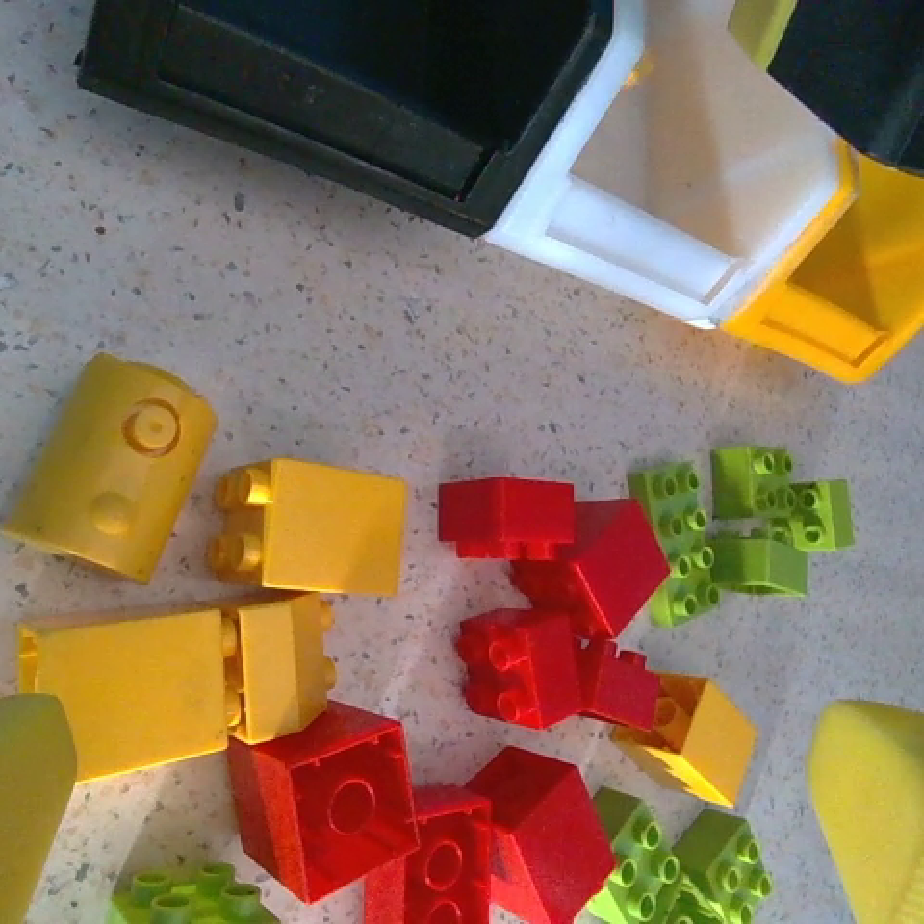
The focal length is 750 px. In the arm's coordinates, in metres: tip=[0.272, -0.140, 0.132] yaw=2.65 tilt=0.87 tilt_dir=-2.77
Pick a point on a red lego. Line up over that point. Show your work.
Red lego: pixel (322, 794)
Spot straight below the gripper: (188, 664)
Gap right in the image ≈ 0.030 m
Gap up in the image ≈ -0.030 m
Image right, in the arm's axes = (cos(yaw), sin(yaw)) = (cos(2.65), sin(2.65)) = (-0.882, 0.472)
Image up, in the arm's axes = (-sin(yaw), cos(yaw)) = (-0.472, -0.882)
Move = gap right × image right + gap up × image up = 0.030 × (-0.882, 0.472) + (-0.030) × (-0.472, -0.882) = (-0.012, 0.041) m
New position = tip + move = (0.272, -0.140) + (-0.012, 0.041) = (0.260, -0.099) m
Length of the move = √((-0.012)² + 0.041²) = 0.043 m
Lined up before the move (within 0.02 m)? 0.043 ≥ 0.02, so no
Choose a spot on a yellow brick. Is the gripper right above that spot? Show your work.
Yellow brick: pixel (308, 528)
Spot straight below the gripper: (188, 664)
Gap right in the image ≈ 0.029 m
Gap up in the image ≈ 0.031 m
Image right, in the arm's axes = (cos(yaw), sin(yaw)) = (cos(2.65), sin(2.65)) = (-0.882, 0.472)
Image up, in the arm's axes = (-sin(yaw), cos(yaw)) = (-0.472, -0.882)
Move = gap right × image right + gap up × image up = 0.029 × (-0.882, 0.472) + 0.031 × (-0.472, -0.882) = (-0.040, -0.014) m
New position = tip + move = (0.272, -0.140) + (-0.040, -0.014) = (0.232, -0.154) m
Length of the move = √((-0.040)² + (-0.014)²) = 0.042 m
Lined up (within 0.02 m)? 0.042 ≥ 0.02, so no
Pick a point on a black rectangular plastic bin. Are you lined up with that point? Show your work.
Black rectangular plastic bin: pixel (476, 85)
Spot straight below the gripper: (188, 664)
Gap right in the image ≈ 0.080 m
Gap up in the image ≈ 0.170 m
Image right, in the arm's axes = (cos(yaw), sin(yaw)) = (cos(2.65), sin(2.65)) = (-0.882, 0.472)
Image up, in the arm's axes = (-sin(yaw), cos(yaw)) = (-0.472, -0.882)
Move = gap right × image right + gap up × image up = 0.080 × (-0.882, 0.472) + 0.170 × (-0.472, -0.882) = (-0.151, -0.112) m
New position = tip + move = (0.272, -0.140) + (-0.151, -0.112) = (0.121, -0.252) m
Length of the move = √((-0.151)² + (-0.112)²) = 0.188 m
Lined up (within 0.02 m)? 0.188 ≥ 0.02, so no
